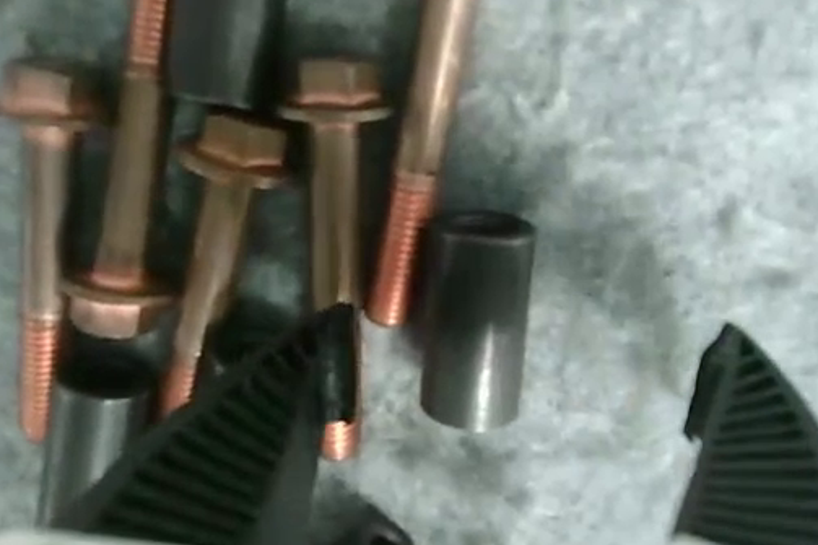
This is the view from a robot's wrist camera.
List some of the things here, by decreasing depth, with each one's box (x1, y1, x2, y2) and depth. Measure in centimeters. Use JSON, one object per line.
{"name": "black metal cylinder", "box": [37, 348, 156, 525], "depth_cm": 13.2}
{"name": "black metal cylinder", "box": [420, 210, 535, 431], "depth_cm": 12.0}
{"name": "copper flange bolt", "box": [161, 114, 286, 415], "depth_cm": 11.9}
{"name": "copper flange bolt", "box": [281, 59, 390, 460], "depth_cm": 11.6}

